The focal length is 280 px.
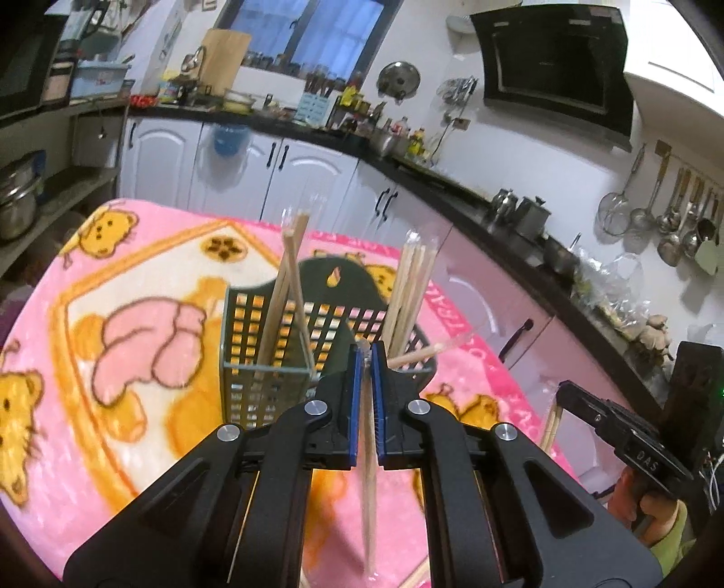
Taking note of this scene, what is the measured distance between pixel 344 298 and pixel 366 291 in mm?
21

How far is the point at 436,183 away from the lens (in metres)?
1.040

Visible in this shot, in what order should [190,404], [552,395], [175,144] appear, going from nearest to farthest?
[190,404] → [552,395] → [175,144]

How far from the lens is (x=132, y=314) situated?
25.8 centimetres

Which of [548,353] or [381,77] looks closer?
[548,353]

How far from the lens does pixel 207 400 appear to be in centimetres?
22.8

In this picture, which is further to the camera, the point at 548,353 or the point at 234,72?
the point at 234,72

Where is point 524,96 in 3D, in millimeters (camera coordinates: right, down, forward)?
(773, -908, 917)

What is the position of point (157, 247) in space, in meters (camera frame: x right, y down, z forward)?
(-0.345, -0.068, 0.377)

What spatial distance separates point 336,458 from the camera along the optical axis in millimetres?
66

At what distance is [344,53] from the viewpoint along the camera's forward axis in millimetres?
1445

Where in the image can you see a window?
(307, 32)

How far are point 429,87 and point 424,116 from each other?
24.7cm

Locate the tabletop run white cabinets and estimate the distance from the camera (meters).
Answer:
(289, 167), 1.255 meters

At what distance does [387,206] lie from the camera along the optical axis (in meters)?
1.041

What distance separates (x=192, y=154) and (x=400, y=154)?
108.7 centimetres

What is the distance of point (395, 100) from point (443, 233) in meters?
1.468

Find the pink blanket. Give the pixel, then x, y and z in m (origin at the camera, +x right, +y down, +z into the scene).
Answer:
(150, 281), at (-0.301, -0.009, 0.314)

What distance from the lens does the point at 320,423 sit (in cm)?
7.4

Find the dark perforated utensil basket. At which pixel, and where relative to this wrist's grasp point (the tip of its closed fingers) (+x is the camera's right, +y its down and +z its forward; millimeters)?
(267, 334), offset (-80, 6, 96)

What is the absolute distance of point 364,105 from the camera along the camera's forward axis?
5.116 feet
